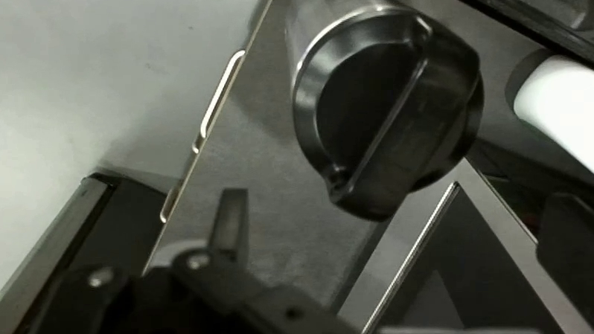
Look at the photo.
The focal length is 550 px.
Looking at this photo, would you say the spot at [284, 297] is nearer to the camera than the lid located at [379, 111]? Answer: Yes.
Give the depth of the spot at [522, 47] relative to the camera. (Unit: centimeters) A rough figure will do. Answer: 42 centimeters.
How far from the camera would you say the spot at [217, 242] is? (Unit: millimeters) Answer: 127 millimeters.
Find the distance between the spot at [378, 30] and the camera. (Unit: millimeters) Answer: 196 millimeters.
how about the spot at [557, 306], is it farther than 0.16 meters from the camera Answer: Yes.
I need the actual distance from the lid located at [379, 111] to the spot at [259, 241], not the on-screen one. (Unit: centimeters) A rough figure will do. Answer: 30 centimeters.
